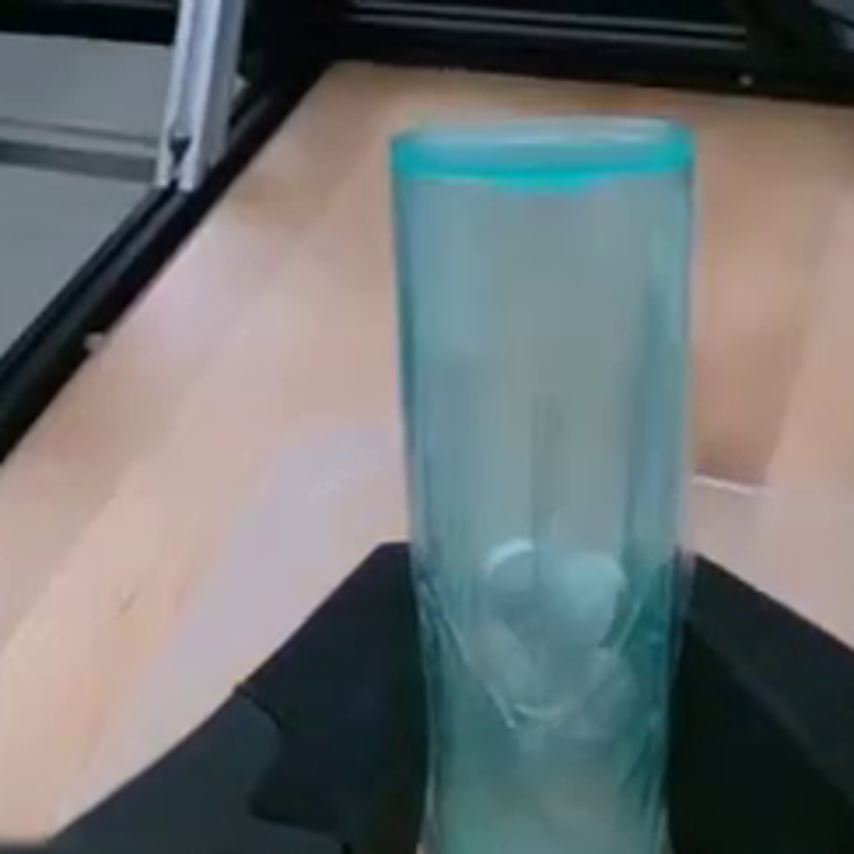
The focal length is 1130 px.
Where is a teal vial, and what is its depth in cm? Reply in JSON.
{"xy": [540, 659], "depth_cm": 8.9}
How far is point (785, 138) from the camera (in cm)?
43.2
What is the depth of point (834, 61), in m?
0.43
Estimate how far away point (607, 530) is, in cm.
8.8
